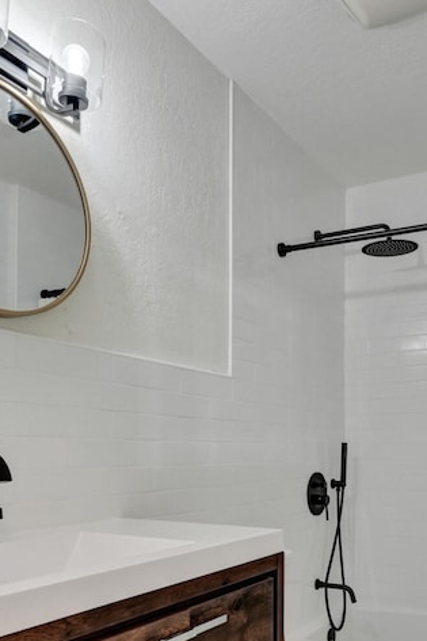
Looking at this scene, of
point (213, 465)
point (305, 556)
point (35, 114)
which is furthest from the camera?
point (305, 556)

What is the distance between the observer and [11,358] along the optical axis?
5.04 feet

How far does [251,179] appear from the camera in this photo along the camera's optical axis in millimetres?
2606

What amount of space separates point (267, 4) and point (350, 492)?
2.04 m

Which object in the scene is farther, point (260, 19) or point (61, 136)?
point (260, 19)

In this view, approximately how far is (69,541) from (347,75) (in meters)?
1.89

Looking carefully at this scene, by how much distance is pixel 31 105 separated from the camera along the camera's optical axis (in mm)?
1687

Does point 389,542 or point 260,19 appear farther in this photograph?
point 389,542

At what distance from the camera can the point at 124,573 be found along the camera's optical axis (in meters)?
0.99

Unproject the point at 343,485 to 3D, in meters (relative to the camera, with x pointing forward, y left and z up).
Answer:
(2.87, -0.60, -0.76)

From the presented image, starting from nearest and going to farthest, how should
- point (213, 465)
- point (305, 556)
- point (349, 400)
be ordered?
point (213, 465)
point (305, 556)
point (349, 400)

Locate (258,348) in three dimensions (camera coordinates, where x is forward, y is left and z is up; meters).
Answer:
(2.48, -0.17, -0.11)

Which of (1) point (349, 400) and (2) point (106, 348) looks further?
(1) point (349, 400)

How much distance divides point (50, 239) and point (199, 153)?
81 cm

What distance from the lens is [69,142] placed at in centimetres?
181

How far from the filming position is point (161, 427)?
6.32 feet

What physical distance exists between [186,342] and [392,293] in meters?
1.44

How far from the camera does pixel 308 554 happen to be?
2628 millimetres

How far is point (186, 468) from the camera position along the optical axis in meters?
2.00

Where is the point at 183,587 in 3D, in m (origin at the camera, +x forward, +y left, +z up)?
(1.13, 0.06, -0.48)

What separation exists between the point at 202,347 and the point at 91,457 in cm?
64

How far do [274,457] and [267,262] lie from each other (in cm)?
77

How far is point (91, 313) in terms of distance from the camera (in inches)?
70.3
